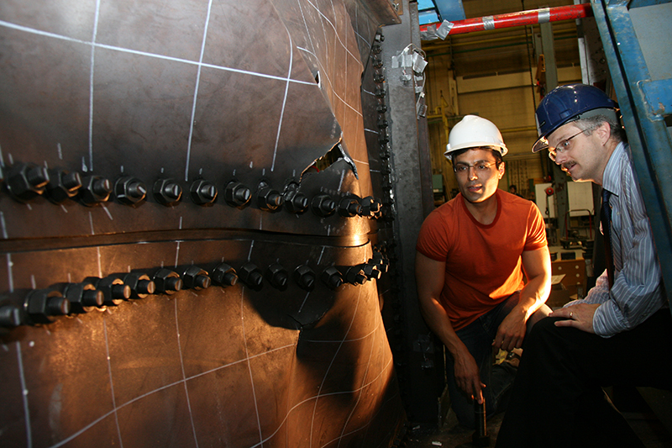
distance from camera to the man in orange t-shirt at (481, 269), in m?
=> 2.54 meters
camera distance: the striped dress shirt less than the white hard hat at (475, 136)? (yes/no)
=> yes
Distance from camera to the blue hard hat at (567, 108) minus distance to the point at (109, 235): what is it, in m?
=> 0.71 meters
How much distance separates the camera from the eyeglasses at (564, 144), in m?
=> 2.01 meters
